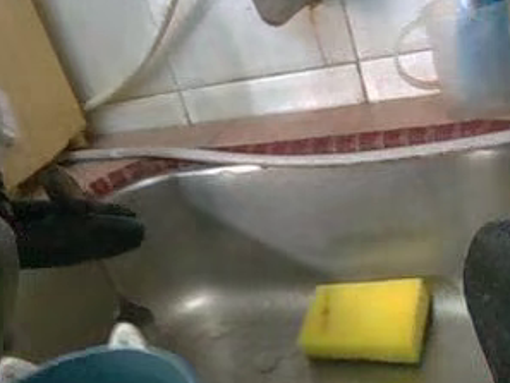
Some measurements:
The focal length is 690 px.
**Which half of the frame is the better place to drop a tool that must not touch the yellow sponge, left or right?**
left

**If the robot grabbed at the view's centre and missed the yellow sponge, which way should the next attempt move, right or left?**
right

